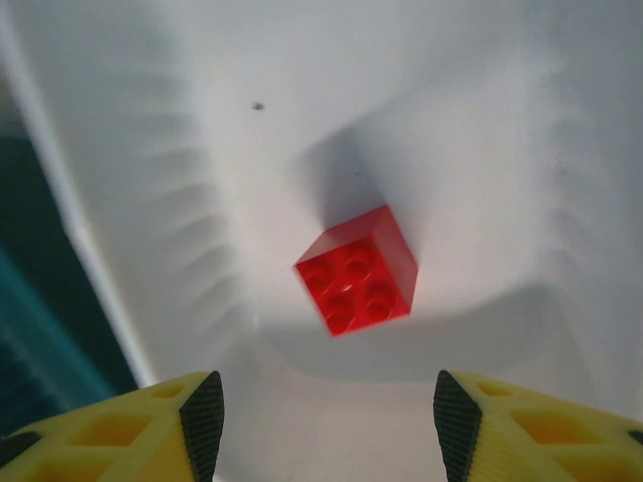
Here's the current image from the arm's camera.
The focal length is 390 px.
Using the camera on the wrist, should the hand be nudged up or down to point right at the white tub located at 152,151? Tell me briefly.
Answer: Up, in the camera frame.
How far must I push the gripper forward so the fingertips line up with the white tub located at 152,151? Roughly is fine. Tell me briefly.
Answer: 87 mm or so.
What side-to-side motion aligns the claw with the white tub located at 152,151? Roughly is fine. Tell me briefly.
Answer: 70 mm left or so.
